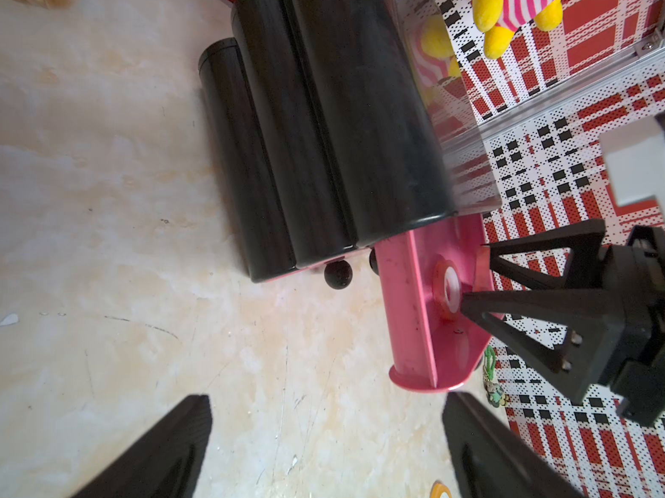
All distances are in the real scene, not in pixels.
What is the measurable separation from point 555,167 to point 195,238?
0.79m

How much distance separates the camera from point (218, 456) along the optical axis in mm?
206

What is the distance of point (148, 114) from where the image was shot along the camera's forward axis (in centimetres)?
22.8

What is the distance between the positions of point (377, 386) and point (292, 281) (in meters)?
0.17

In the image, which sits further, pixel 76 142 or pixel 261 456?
pixel 261 456

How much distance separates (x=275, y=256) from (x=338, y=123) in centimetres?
10.8

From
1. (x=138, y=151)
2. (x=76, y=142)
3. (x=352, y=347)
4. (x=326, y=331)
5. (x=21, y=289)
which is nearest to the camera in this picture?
(x=21, y=289)

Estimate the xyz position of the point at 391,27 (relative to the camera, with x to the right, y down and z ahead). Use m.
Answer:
(0.033, -0.118, 0.162)

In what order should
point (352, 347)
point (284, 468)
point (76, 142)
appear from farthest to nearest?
point (352, 347)
point (284, 468)
point (76, 142)

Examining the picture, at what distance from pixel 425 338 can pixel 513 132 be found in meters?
0.76

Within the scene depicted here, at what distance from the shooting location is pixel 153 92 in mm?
236

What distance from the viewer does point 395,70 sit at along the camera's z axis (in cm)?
15.8

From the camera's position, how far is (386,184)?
0.509ft

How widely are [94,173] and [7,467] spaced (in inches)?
6.22

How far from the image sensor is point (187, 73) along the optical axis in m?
0.27

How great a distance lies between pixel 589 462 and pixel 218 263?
0.87 meters

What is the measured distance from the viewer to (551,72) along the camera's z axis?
0.61 metres

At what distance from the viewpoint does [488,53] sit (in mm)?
391

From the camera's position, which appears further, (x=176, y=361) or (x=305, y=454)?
(x=305, y=454)

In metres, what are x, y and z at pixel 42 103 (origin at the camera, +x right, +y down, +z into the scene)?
(-0.188, -0.088, 0.179)

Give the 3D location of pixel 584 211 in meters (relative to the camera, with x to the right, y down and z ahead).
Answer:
(0.552, -0.077, 0.644)

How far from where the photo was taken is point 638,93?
58.9cm

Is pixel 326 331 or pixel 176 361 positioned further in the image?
pixel 326 331
